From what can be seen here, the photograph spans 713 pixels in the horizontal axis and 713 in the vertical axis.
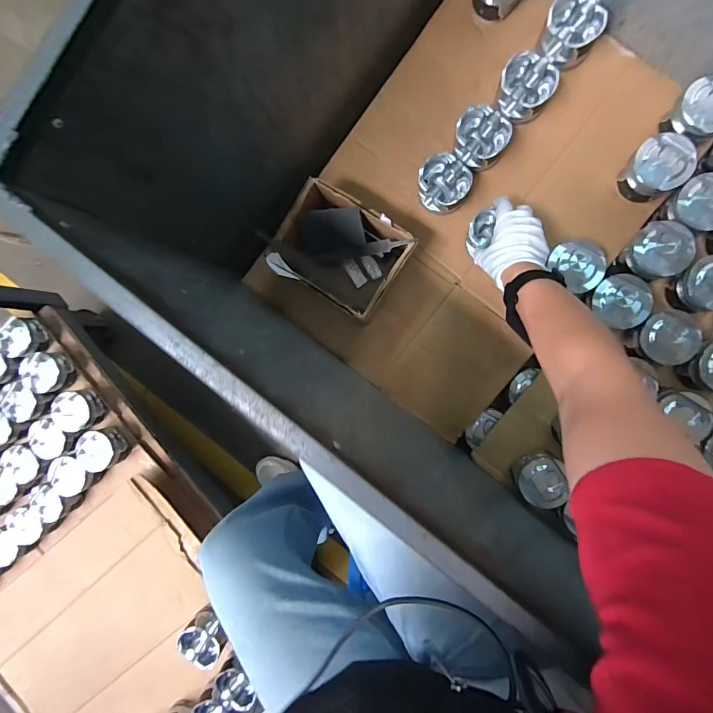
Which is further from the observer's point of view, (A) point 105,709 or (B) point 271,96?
(A) point 105,709

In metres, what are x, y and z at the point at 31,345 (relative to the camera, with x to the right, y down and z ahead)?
(-0.708, -0.023, 0.792)

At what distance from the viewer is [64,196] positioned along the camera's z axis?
323mm

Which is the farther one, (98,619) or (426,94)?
(98,619)

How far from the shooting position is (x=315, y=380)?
1.317ft

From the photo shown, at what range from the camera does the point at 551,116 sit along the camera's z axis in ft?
2.026

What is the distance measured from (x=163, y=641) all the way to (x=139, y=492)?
323 millimetres

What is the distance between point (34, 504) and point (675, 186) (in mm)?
1354

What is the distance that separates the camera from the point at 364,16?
51.3cm

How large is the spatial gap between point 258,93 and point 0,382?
2.788 ft

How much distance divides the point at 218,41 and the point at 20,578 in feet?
3.751

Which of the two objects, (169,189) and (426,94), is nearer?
(169,189)

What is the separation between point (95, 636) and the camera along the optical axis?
792 mm

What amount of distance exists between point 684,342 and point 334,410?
54.2 cm

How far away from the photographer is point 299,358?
43.8 centimetres

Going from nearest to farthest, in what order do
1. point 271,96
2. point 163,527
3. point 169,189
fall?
point 169,189
point 271,96
point 163,527

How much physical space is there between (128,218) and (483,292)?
0.527 meters

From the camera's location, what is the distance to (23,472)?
0.806 metres

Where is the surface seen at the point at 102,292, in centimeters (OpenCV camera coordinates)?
(-19.4, -4.9, 27.7)

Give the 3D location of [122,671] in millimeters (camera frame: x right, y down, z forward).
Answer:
(-505, 680, 784)

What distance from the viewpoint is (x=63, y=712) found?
0.796m

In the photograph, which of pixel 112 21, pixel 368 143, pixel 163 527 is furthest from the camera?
pixel 163 527

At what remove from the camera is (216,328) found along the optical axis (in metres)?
0.334
